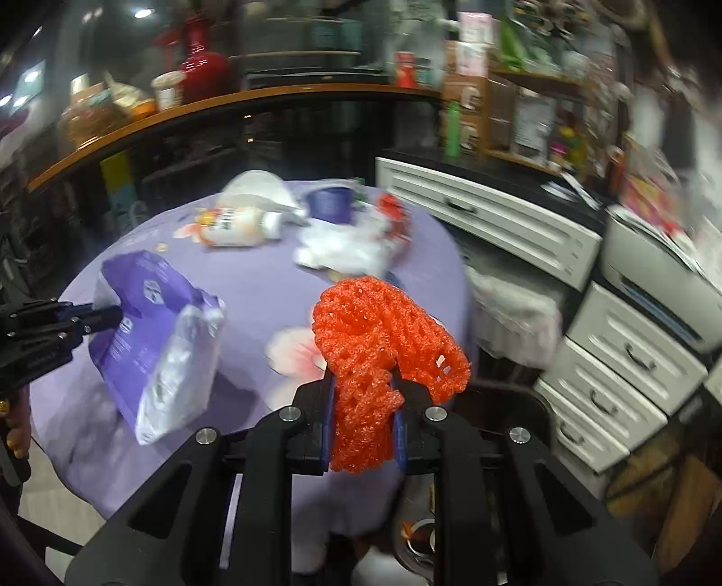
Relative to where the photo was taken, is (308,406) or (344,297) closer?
(308,406)

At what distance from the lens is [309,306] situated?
11.28 inches

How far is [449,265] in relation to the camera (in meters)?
0.340

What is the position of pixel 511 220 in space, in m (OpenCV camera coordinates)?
(0.377, -0.179, 0.611)

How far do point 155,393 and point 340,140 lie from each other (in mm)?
1739

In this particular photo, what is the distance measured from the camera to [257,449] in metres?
0.060

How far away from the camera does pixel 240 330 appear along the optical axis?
0.849 feet

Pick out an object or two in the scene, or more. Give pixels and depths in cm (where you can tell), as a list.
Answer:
- orange foam net (383, 338)
- printer (658, 266)
- dark bin (509, 410): 38.2 cm
- can lid (417, 534)

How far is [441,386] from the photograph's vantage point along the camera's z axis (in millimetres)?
103

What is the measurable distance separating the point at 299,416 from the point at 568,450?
107.5cm

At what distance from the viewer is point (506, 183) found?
0.597m

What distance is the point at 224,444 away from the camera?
6.3 centimetres

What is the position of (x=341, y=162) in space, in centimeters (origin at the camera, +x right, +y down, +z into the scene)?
(-12.5, -79.8, 159.4)

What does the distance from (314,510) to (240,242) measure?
36.0cm

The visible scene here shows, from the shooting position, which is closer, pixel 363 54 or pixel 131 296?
pixel 131 296

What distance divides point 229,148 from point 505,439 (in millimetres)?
2301

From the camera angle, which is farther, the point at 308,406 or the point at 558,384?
the point at 558,384

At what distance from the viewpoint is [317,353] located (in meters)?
0.236
